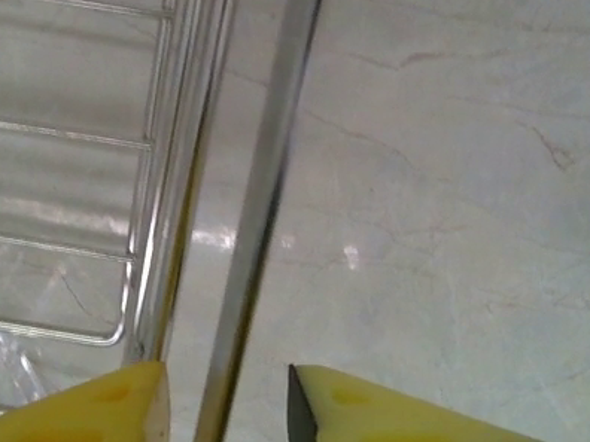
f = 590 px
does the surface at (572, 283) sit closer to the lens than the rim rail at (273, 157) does no
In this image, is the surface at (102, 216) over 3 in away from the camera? yes
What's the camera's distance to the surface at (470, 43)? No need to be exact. approximately 16 cm
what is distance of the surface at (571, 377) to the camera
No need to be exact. approximately 21 cm
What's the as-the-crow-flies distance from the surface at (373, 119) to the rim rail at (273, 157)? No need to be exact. approximately 3 cm
